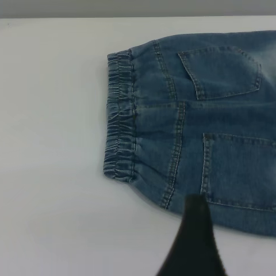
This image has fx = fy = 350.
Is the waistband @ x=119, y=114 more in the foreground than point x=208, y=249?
No
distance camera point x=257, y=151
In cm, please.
51.1 centimetres
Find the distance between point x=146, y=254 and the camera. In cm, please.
43.2 centimetres
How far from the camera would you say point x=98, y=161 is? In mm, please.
509 millimetres
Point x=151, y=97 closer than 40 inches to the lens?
Yes
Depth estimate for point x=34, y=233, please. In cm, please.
44.8 centimetres
